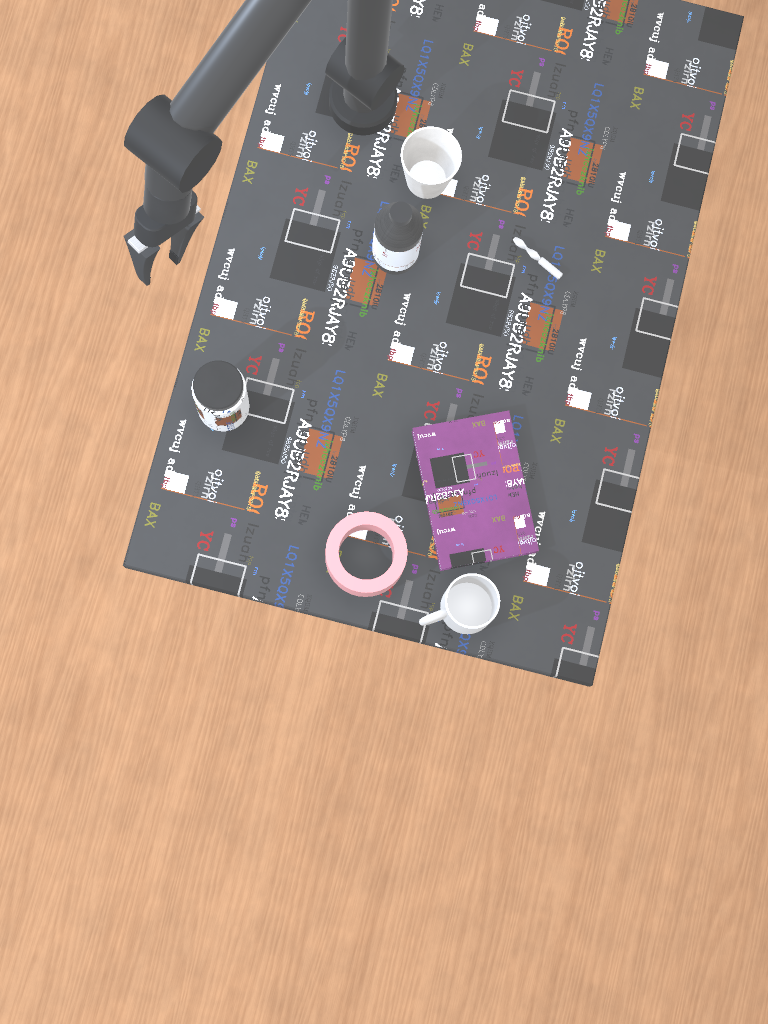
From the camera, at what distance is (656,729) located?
2953 mm

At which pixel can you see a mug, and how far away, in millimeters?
(467, 604), 2153 millimeters

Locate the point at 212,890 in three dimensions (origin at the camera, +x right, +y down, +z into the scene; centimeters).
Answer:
(-31.6, 69.8, 286.7)

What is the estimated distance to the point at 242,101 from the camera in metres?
3.135

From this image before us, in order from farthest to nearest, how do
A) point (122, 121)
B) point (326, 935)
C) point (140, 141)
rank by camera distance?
1. point (122, 121)
2. point (326, 935)
3. point (140, 141)

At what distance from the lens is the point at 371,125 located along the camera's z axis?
223.7 centimetres

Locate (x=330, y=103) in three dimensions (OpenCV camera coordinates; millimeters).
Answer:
(-77, -589, 2242)

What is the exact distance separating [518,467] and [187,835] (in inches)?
43.95

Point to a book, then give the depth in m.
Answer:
(474, 490), 2.165 m

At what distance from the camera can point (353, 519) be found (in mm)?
2122

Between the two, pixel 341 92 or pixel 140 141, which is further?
pixel 341 92

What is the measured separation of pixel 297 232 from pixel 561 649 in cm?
70.4

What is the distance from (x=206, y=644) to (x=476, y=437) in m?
0.964

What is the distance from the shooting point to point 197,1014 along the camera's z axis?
2829mm

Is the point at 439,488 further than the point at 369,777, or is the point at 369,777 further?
the point at 369,777

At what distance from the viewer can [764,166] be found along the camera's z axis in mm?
3158

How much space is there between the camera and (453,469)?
2169mm

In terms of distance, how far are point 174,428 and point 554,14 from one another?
0.840 meters

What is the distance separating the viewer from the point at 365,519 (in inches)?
83.56
